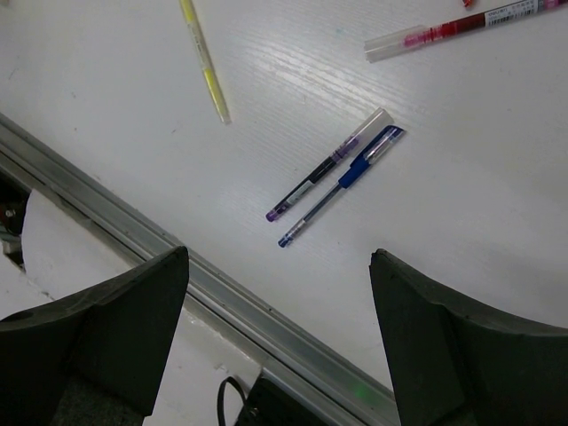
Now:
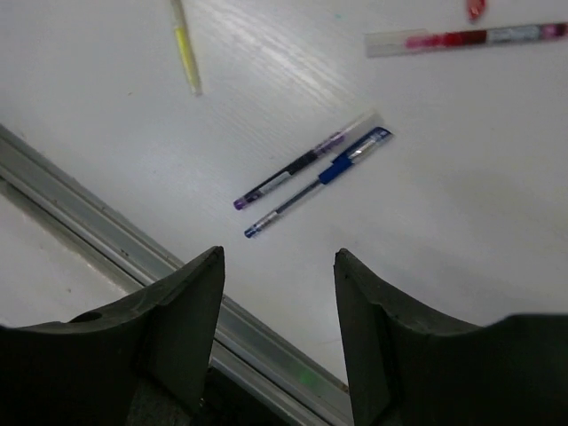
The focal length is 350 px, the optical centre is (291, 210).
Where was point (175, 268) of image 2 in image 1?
[223, 282]
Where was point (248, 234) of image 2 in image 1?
[281, 244]
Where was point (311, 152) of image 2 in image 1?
[330, 158]
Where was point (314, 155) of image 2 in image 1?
[333, 161]
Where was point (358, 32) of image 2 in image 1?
[358, 41]
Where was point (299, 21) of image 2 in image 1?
[305, 43]
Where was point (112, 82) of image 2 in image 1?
[160, 124]
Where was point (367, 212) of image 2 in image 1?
[391, 210]
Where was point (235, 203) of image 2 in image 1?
[267, 216]
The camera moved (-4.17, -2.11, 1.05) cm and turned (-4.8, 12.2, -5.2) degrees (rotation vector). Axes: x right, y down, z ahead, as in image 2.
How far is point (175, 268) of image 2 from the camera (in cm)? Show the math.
Same point in image 1: (223, 282)
Lens distortion: small
Corrected for the turn = (223, 282) rotated by (4.8, -12.2, 5.2) degrees = (137, 245)
Shift in x = 137 − 175 = -38 px
Pixels from centre = 137 − 291 = -154 px
Depth = (focal length × move right − pixels from centre × move ahead) ÷ shift = (350 × (-4.17) − (-154) × 1.05) ÷ (-38) = (-1459.5 − (-161.7)) ÷ (-38) = -1297.8 ÷ (-38) = 34.2 cm
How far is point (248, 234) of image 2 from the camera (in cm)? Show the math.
Same point in image 1: (281, 244)
Lens distortion: small
Corrected for the turn = (281, 244) rotated by (4.8, -12.2, 5.2) degrees = (203, 211)
Shift in x = 203 − 248 = -45 px
Pixels from centre = 203 − 291 = -88 px
Depth = (focal length × move right − pixels from centre × move ahead) ÷ shift = (350 × (-4.17) − (-88) × 1.05) ÷ (-45) = (-1459.5 − (-92.4)) ÷ (-45) = -1367.1 ÷ (-45) = 30.4 cm
